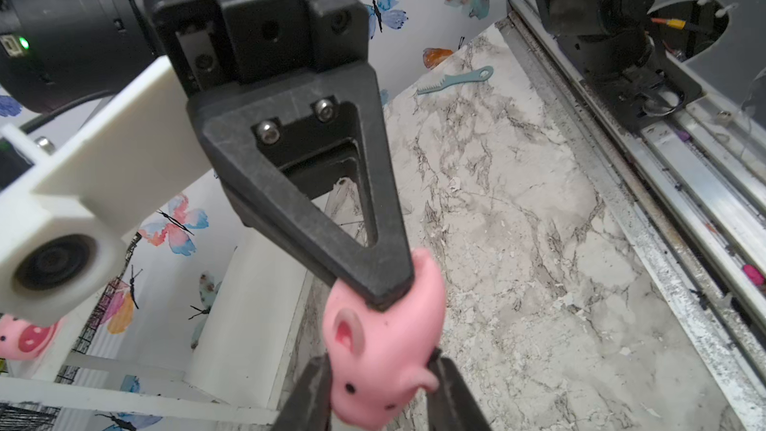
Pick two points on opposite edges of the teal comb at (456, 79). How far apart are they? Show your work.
Real size ≈ 15.9 cm
Edge pixels: (416, 89), (493, 71)
Size in pixels = √((493 − 416)² + (89 − 71)²) = 79 px
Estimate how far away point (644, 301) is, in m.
0.294
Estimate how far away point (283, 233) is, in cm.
9.3
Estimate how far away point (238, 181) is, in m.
0.091
